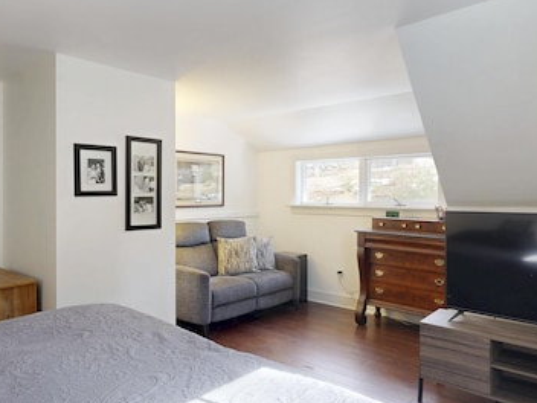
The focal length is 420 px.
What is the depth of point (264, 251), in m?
4.883
